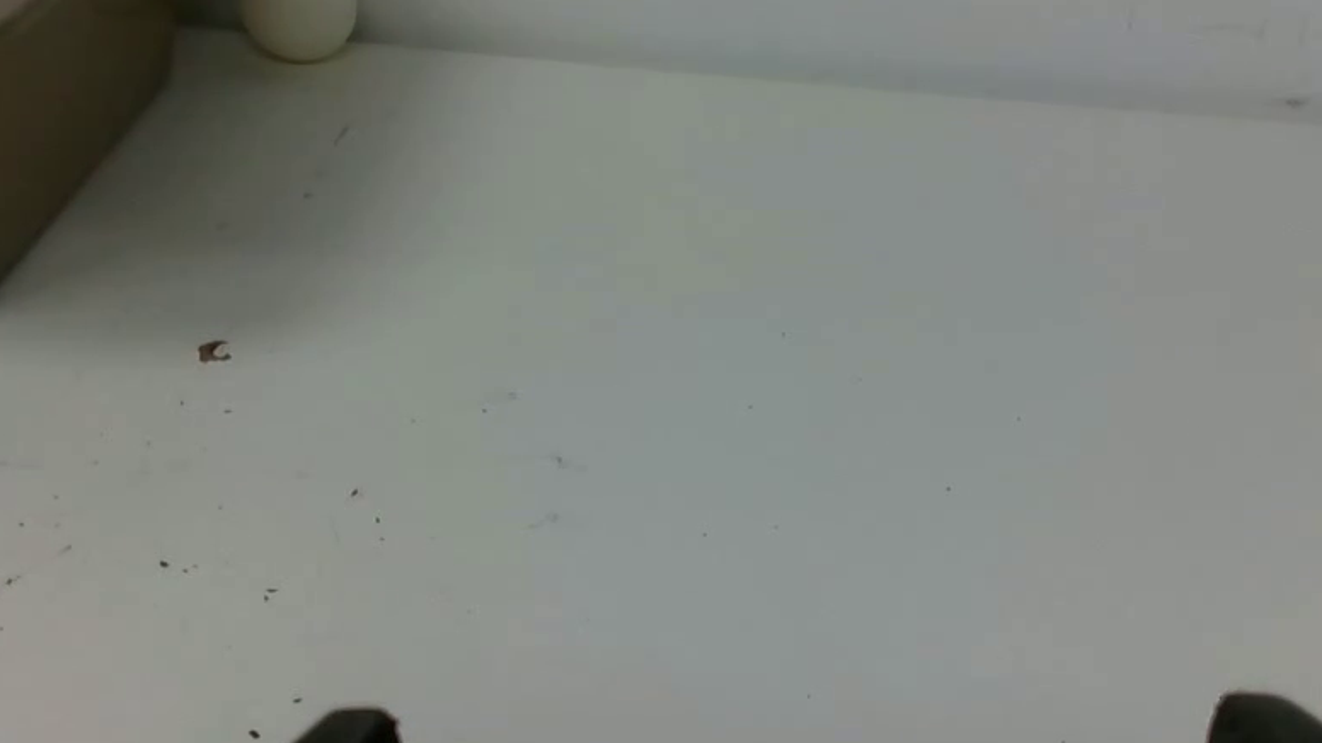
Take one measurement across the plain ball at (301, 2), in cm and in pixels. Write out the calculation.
True size ≈ 4.0 cm
Edge pixels: (241, 2), (356, 2)
Size in the image = 356 − 241 = 115 px
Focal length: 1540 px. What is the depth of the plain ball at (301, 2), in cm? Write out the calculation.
Distance from the camera = focal length × true size / size in the image = 1540 × 4.0 / 115 = 53.6 cm
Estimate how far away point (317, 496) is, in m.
0.369
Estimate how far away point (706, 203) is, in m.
0.499
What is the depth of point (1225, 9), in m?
0.564
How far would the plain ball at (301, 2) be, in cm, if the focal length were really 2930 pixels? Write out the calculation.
Distance from the camera = focal length × true size / size in the image = 2930 × 4.0 / 115 = 101.9 cm
